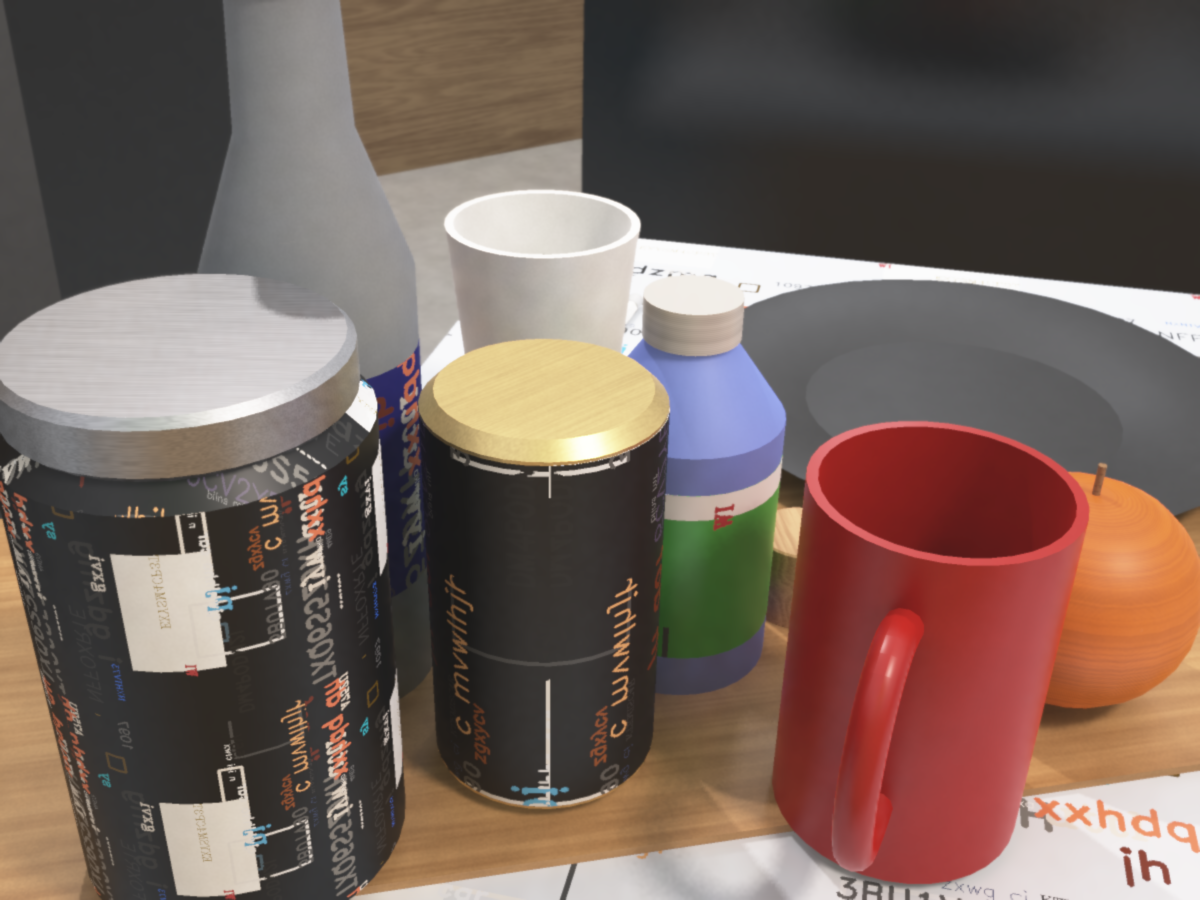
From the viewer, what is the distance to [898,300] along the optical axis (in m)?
0.678

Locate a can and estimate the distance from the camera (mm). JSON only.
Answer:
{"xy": [544, 566], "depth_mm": 334}

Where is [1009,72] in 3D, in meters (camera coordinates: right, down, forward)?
(0.269, -0.248, 0.866)

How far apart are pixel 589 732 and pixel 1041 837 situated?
0.441 feet

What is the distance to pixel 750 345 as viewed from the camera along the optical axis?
0.627 metres

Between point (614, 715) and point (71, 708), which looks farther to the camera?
point (614, 715)

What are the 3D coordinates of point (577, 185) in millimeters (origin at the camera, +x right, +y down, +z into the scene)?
(-53, -618, 3085)

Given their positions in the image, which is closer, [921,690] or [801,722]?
[921,690]

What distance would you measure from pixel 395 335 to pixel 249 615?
10.6 centimetres

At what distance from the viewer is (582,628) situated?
0.346 meters

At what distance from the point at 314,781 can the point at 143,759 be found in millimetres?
40

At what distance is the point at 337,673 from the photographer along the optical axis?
0.310m

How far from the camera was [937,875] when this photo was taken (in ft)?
1.175

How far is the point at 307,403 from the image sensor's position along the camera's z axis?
0.279m

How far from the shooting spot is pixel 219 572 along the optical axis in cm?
27.7

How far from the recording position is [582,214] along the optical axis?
53.0cm

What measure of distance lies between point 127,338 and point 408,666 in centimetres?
16.2

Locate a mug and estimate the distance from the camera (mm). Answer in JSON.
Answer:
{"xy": [951, 630], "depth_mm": 317}

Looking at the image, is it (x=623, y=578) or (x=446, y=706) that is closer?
(x=623, y=578)
